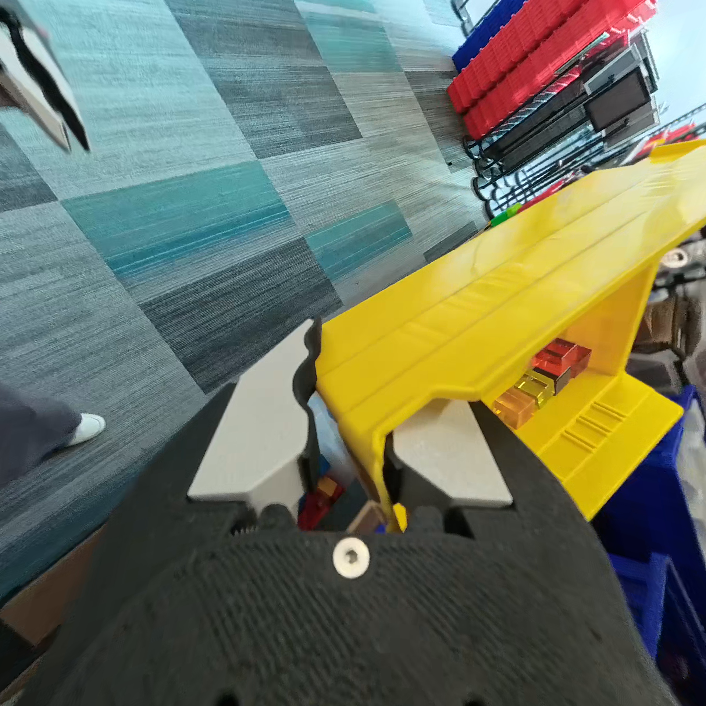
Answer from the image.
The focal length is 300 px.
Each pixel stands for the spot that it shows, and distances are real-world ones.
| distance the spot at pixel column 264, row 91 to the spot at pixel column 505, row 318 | 2.3m |
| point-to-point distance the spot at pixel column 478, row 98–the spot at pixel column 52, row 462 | 4.1m |
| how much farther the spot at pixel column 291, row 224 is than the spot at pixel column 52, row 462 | 0.7m |
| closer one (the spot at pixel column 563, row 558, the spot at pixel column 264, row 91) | the spot at pixel column 563, row 558 |
